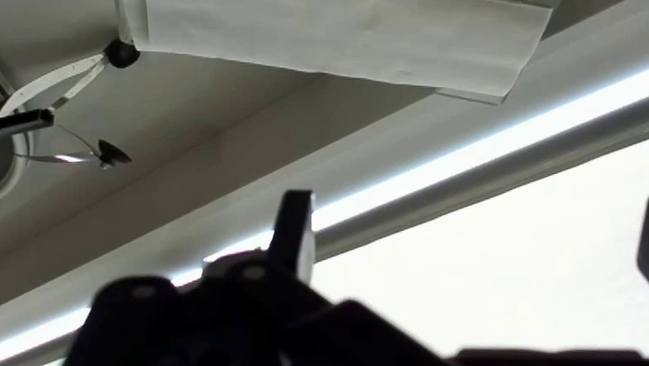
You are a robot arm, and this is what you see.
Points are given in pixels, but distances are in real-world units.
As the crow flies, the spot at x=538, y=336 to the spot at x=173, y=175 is 19 inches.
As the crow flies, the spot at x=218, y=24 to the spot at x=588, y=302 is 15 inches.
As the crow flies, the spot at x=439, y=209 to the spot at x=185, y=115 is 13 inches.
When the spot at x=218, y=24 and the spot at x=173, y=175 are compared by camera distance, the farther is the spot at x=173, y=175.
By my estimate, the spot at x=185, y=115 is 29 inches from the camera.
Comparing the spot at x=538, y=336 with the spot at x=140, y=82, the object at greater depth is the spot at x=140, y=82.
